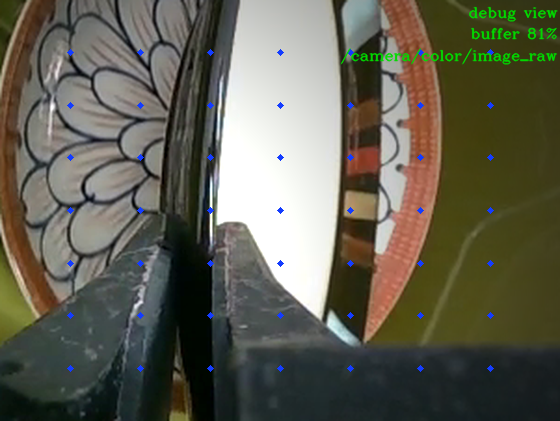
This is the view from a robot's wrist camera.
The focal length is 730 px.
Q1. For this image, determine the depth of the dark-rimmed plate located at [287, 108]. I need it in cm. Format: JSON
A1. {"result_cm": 21.7}

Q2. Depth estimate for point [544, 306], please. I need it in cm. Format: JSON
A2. {"result_cm": 33.4}

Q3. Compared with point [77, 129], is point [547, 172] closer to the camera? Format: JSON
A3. {"result": false}

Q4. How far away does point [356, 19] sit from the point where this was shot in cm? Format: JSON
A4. {"result_cm": 25.5}

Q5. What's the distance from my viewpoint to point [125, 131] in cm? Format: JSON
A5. {"result_cm": 25.3}

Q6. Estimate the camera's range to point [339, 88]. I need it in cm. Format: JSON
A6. {"result_cm": 25.9}

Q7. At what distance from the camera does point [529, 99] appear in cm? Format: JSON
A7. {"result_cm": 33.5}

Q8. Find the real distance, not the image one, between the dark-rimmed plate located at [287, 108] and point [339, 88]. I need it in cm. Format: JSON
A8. {"result_cm": 4.8}

